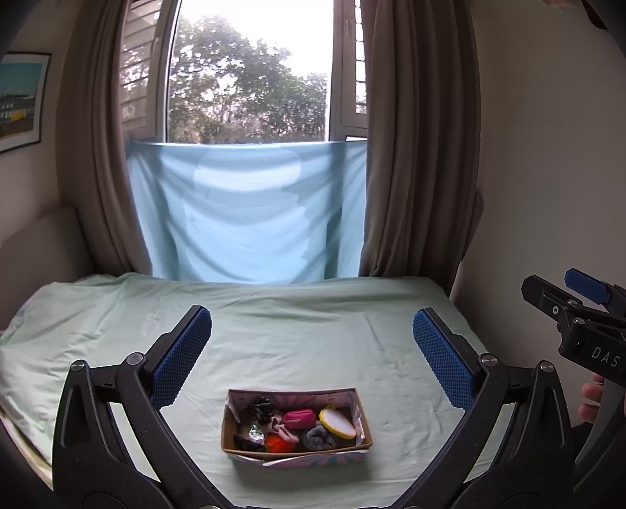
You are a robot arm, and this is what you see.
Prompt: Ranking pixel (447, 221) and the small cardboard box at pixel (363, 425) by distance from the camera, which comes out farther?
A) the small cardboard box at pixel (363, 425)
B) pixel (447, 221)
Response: B)

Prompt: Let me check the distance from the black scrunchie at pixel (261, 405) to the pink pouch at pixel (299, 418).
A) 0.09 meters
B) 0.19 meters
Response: A)

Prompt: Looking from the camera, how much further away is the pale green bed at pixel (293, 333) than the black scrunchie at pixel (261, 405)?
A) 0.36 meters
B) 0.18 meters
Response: A)

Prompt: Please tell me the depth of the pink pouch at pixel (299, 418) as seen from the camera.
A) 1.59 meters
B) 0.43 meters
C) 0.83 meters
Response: B)

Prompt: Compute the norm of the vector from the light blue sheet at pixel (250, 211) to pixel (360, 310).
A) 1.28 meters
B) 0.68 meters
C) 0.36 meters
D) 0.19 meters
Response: B)

